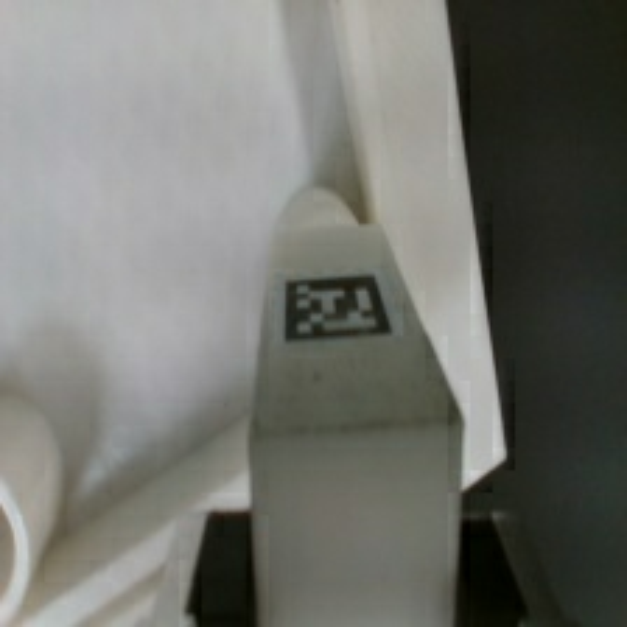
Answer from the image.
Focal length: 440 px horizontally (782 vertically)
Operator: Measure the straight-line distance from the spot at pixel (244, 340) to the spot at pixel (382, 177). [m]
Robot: 0.060 m
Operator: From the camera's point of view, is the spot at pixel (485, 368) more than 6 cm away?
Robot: yep
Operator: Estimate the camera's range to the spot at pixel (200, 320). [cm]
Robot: 15.4 cm
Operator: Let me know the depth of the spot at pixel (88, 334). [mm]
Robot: 152 mm
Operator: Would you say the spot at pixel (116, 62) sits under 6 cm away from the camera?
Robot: nope
